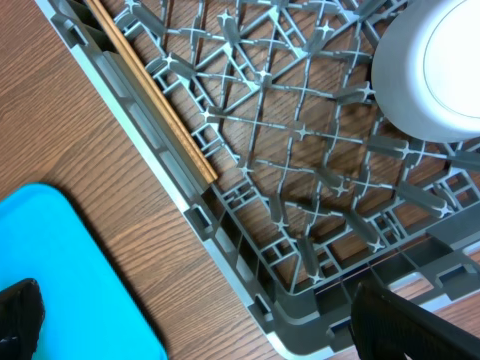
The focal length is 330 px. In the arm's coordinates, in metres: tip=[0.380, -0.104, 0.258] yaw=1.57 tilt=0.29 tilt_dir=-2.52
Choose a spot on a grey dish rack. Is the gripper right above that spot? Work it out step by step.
Grey dish rack: pixel (297, 304)
Going straight down, the gripper lands at: (240, 165)
Gap right in the picture: about 0.064 m
Gap up in the picture: about -0.135 m
Picture right, in the arm's axes = (cos(yaw), sin(yaw)) = (cos(1.57), sin(1.57)) = (0.001, 1.000)
Picture up, in the arm's axes = (-sin(yaw), cos(yaw)) = (-1.000, 0.001)
Move = gap right * picture right + gap up * picture up = 0.064 * (0.001, 1.000) + (-0.135) * (-1.000, 0.001) = (0.135, 0.064) m
New position = tip + move = (0.380, -0.104) + (0.135, 0.064) = (0.515, -0.040) m
Distance to move = sqrt(0.135^2 + 0.064^2) = 0.149 m
Lined up (within 0.02 m)? 0.149 >= 0.02, so no
